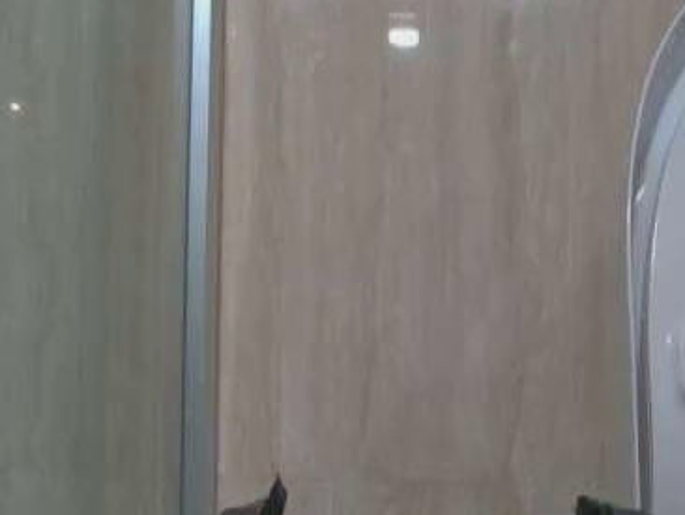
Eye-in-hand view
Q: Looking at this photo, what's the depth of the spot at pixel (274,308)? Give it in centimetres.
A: It's roughly 70.8 centimetres from the lens.
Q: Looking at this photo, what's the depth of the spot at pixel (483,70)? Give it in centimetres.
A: It's roughly 71.0 centimetres from the lens.
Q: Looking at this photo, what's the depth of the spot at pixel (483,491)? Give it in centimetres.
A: It's roughly 63.9 centimetres from the lens.
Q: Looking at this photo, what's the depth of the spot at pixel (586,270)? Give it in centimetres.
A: It's roughly 65.8 centimetres from the lens.
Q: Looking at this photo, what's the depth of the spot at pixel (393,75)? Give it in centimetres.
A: It's roughly 72.5 centimetres from the lens.
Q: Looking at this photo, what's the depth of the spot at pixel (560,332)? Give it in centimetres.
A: It's roughly 65.2 centimetres from the lens.
